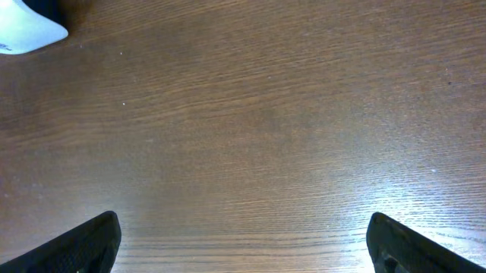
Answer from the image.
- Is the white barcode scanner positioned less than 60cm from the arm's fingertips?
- yes
